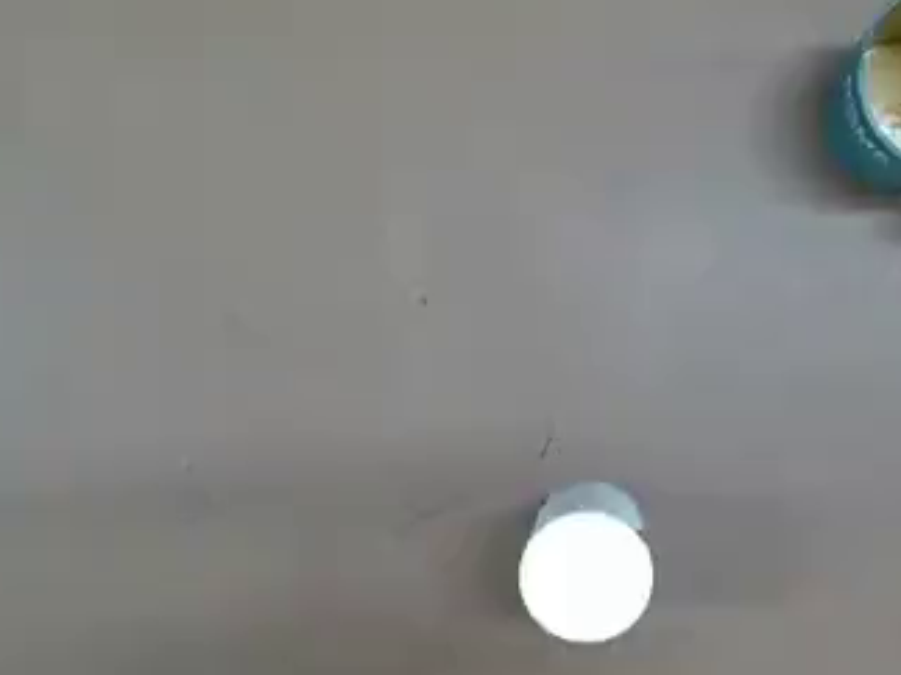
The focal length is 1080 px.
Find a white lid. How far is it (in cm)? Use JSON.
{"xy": [589, 564], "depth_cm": 46.1}
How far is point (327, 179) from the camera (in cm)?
55.7
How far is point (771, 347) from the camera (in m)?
0.567
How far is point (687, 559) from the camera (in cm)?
58.2
